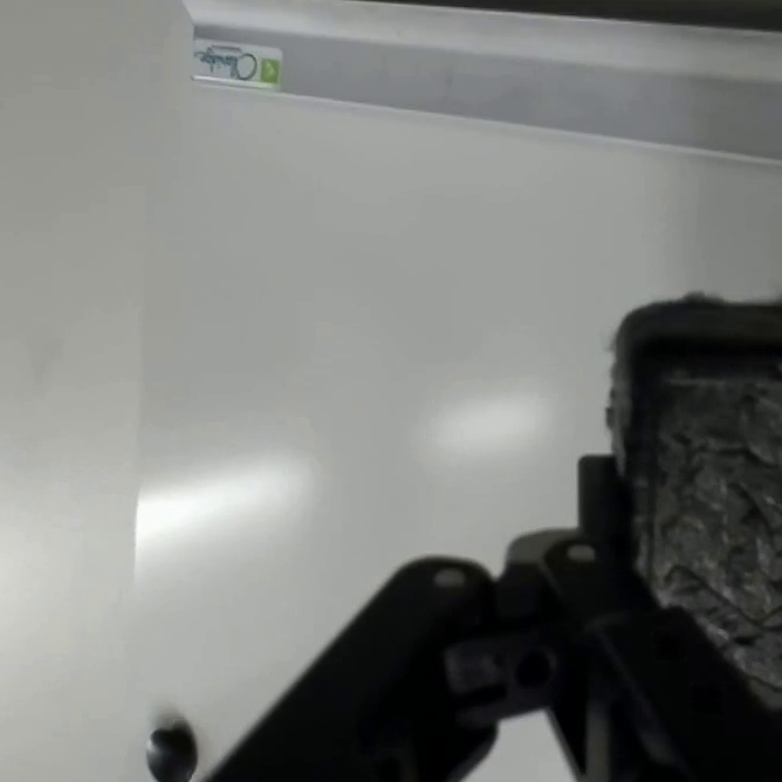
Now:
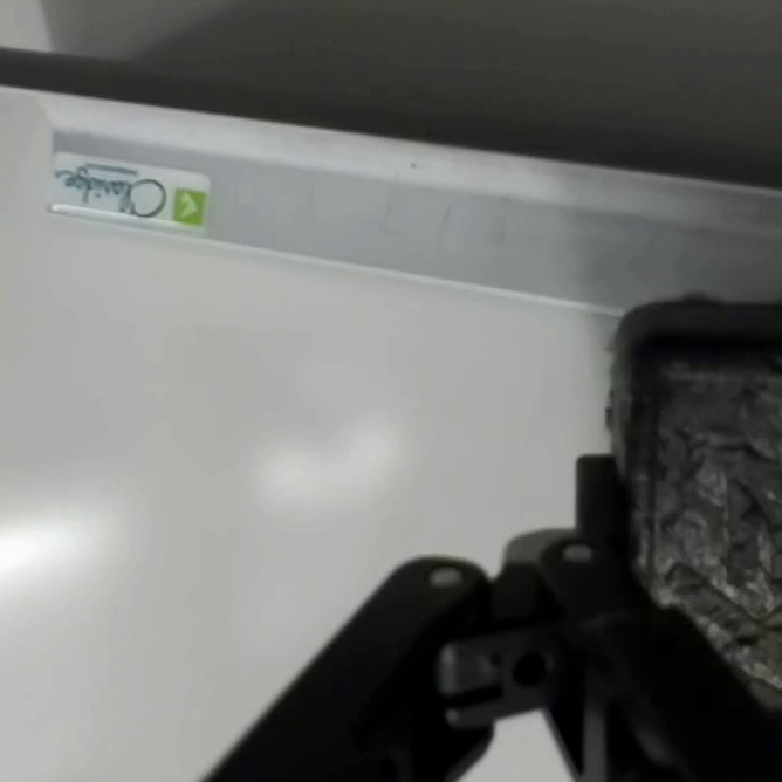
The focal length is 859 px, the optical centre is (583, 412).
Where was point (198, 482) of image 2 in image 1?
[283, 258]
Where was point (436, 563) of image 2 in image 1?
on the gripper
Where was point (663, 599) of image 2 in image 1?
moved
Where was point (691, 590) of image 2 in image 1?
moved
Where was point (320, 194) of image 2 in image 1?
[347, 50]
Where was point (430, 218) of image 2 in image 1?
[412, 56]
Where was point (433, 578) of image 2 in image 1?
on the gripper
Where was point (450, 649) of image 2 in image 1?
on the gripper
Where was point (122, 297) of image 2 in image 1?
[235, 137]
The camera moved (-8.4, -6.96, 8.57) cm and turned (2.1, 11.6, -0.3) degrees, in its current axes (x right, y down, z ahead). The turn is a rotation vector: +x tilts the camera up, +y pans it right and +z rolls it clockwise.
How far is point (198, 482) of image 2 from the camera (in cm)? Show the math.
Match in image 1: (283, 258)
Lens distortion: small
Without the rotation = (283, 258) rotated by (-2.1, -11.6, 0.3) degrees = (73, 275)
Shift in y = 275 - 482 = -207 px
Pixels from centre = 275 - 412 = -137 px
Depth = (focal length * move down - pixels from centre * move ahead) / shift = (859 * (-6.96) - (-137) * 8.57) / (-207) = (-5978.64 - (-1174.09)) / (-207) = -4804.55 / (-207) = 23.2 cm
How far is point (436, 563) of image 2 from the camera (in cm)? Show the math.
Match in image 1: it moves with the camera, so can't triangulate
Depth ≈ 11.8 cm
